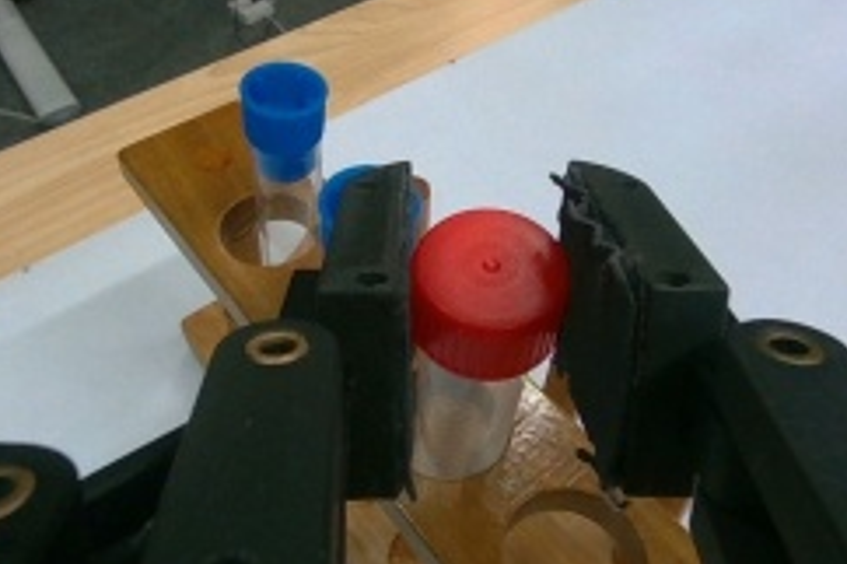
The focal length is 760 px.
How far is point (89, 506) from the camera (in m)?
0.06
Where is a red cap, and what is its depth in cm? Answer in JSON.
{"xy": [491, 274], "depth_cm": 8.9}
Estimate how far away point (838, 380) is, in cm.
6.6
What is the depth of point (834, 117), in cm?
32.6
